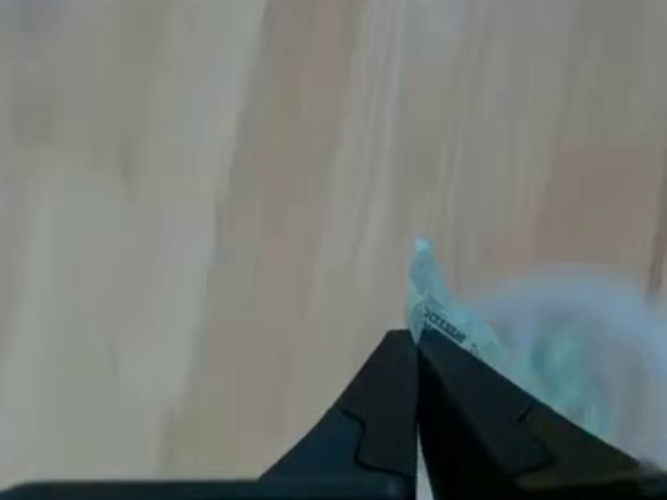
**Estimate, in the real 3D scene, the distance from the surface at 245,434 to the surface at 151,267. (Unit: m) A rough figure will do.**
0.09

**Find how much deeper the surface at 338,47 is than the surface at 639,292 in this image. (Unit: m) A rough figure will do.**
0.04

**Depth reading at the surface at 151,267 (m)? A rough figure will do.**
0.28

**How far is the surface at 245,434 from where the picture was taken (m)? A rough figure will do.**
0.26

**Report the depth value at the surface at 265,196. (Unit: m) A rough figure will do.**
0.27

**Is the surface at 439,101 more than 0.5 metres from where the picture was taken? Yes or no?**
No

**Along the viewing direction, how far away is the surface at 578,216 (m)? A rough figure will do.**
0.25

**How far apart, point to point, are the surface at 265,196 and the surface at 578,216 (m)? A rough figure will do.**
0.14

